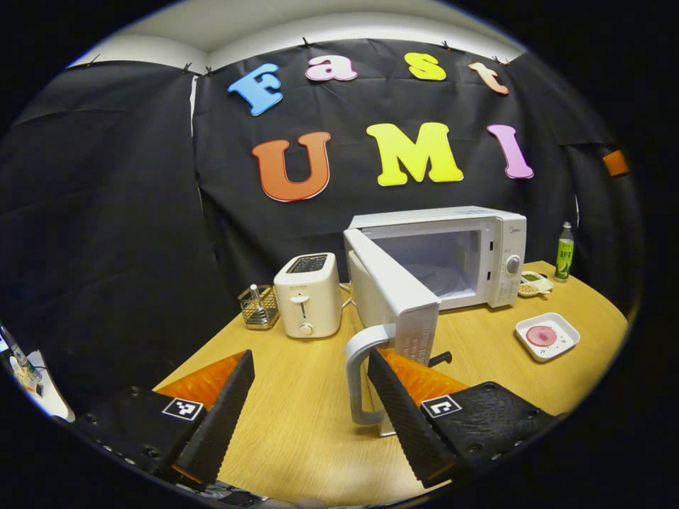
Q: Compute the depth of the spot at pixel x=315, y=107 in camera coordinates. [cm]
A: approx. 74.9 cm
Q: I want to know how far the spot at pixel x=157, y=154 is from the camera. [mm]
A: approx. 554 mm
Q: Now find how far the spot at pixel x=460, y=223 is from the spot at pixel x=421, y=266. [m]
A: approx. 0.257 m
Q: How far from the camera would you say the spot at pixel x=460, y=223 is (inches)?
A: approx. 17.0 in
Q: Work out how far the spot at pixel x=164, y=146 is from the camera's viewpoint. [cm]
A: approx. 57.2 cm
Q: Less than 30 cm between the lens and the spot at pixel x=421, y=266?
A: no
